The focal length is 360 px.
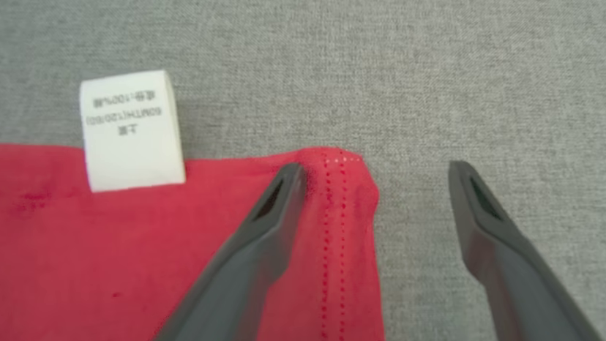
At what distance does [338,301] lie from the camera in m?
0.105

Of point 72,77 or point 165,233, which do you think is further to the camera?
point 72,77

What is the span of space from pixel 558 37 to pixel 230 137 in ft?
0.447

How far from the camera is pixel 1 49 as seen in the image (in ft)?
0.474

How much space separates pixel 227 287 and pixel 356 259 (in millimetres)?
46

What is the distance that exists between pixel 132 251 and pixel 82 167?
3.2cm

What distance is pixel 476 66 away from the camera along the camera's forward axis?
129 millimetres

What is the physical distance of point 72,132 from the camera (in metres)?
0.130

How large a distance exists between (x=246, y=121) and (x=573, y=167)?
0.380 ft

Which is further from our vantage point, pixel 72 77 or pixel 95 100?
pixel 72 77

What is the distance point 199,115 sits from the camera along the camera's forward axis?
12.9 centimetres

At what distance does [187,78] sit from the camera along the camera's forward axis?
0.440ft

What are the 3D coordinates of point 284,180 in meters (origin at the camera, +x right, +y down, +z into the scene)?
(-0.005, 0.003, 0.101)

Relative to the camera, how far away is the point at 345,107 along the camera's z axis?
127 millimetres

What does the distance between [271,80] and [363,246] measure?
0.219 ft

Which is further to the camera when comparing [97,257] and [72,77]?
[72,77]

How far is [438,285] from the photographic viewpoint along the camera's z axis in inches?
4.20

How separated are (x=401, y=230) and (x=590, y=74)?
102 millimetres

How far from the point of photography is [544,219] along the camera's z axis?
0.109 m

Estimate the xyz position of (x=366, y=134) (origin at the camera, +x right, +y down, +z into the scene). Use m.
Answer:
(0.022, -0.012, 0.123)

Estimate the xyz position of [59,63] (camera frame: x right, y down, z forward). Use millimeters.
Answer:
(-87, -39, 140)
